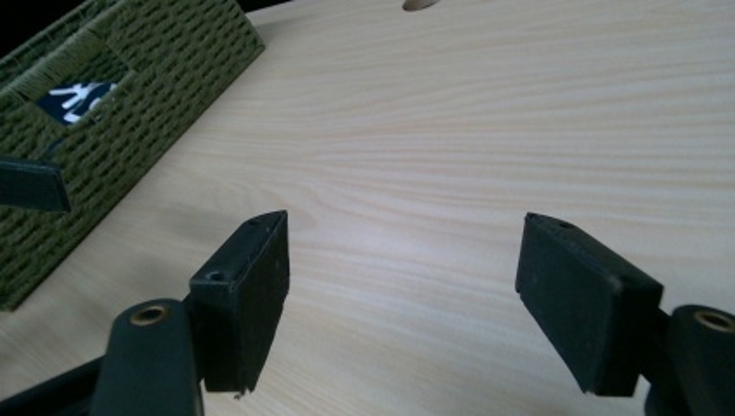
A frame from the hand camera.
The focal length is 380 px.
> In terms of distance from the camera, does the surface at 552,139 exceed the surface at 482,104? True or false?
false
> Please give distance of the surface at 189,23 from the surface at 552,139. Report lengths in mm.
~385 millimeters
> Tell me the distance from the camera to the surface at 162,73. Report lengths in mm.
~384 millimeters
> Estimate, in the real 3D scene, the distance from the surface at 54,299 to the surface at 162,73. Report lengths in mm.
~231 millimeters
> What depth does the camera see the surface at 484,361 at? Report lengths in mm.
~147 millimeters
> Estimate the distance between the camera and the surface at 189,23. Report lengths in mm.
~400 millimeters
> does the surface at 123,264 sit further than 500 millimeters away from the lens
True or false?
false
